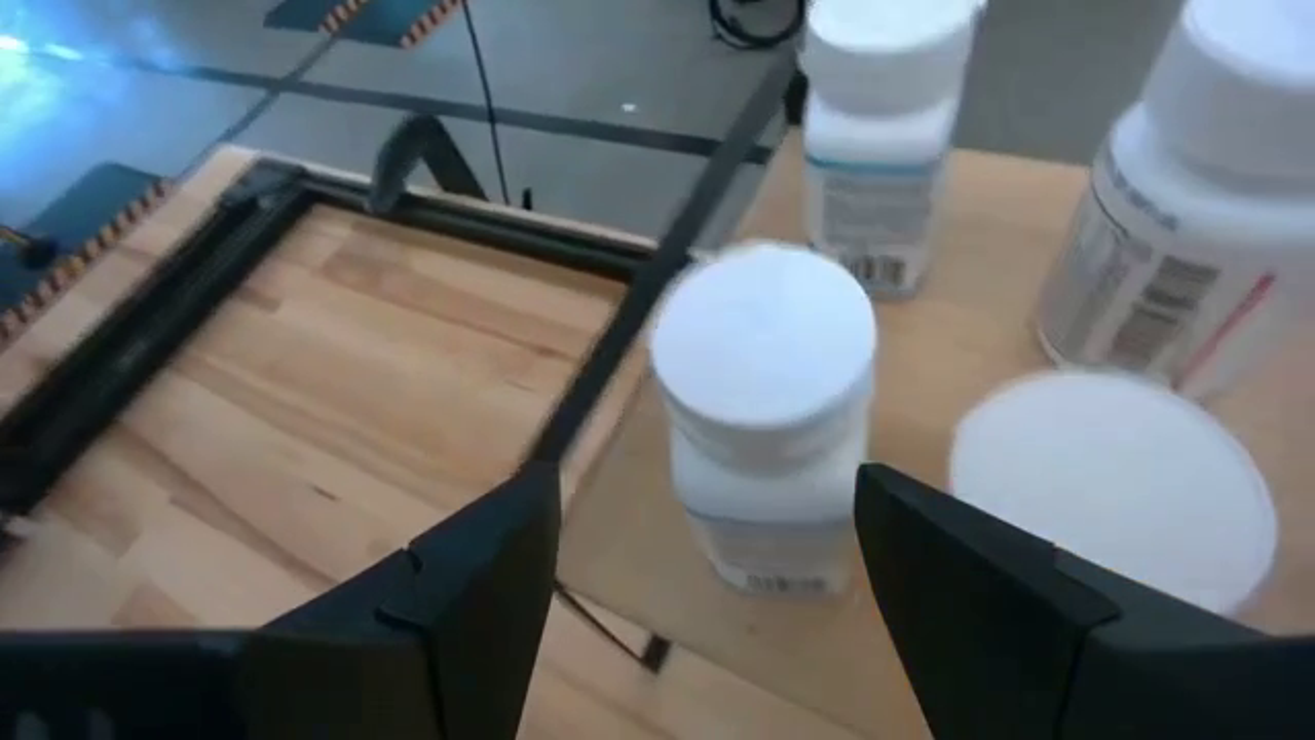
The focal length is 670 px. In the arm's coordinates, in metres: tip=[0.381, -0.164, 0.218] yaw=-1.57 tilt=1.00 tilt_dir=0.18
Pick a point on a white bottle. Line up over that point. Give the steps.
White bottle: pixel (765, 331)
Where the gripper would land: (745, 554)
Offset right in the image ~ 0.011 m
Offset up in the image ~ 0.026 m
Image right, in the arm's axes = (cos(yaw), sin(yaw)) = (cos(-1.57), sin(-1.57)) = (0.001, -1.000)
Image up, in the arm's axes = (-sin(yaw), cos(yaw)) = (1.000, 0.001)
Move = offset right * image right + offset up * image up = 0.011 * (0.001, -1.000) + 0.026 * (1.000, 0.001) = (0.026, -0.011) m
Target = tip + move = (0.381, -0.164) + (0.026, -0.011) = (0.407, -0.175) m
Length of the move = sqrt(0.026**2 + (-0.011)**2) = 0.028 m
Lined up before the move (within 0.02 m)? 0.028 >= 0.02, so no
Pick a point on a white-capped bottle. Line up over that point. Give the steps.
White-capped bottle: pixel (884, 58)
Where the gripper would land: (745, 554)
Offset right in the image ~ 0.047 m
Offset up in the image ~ 0.103 m
Image right, in the arm's axes = (cos(yaw), sin(yaw)) = (cos(-1.57), sin(-1.57)) = (0.001, -1.000)
Image up, in the arm's axes = (-sin(yaw), cos(yaw)) = (1.000, 0.001)
Move = offset right * image right + offset up * image up = 0.047 * (0.001, -1.000) + 0.103 * (1.000, 0.001) = (0.103, -0.047) m
Target = tip + move = (0.381, -0.164) + (0.103, -0.047) = (0.484, -0.211) m
Length of the move = sqrt(0.103**2 + (-0.047)**2) = 0.113 m
Lined up before the move (within 0.02 m)? 0.113 >= 0.02, so no
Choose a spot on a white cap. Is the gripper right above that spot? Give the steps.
White cap: pixel (1229, 83)
Where the gripper would land: (745, 554)
Offset right in the image ~ 0.096 m
Offset up in the image ~ 0.061 m
Image right, in the arm's axes = (cos(yaw), sin(yaw)) = (cos(-1.57), sin(-1.57)) = (0.001, -1.000)
Image up, in the arm's axes = (-sin(yaw), cos(yaw)) = (1.000, 0.001)
Move = offset right * image right + offset up * image up = 0.096 * (0.001, -1.000) + 0.061 * (1.000, 0.001) = (0.061, -0.096) m
Target = tip + move = (0.381, -0.164) + (0.061, -0.096) = (0.442, -0.260) m
Length of the move = sqrt(0.061**2 + (-0.096)**2) = 0.114 m
Lined up (within 0.02 m)? 0.114 >= 0.02, so no
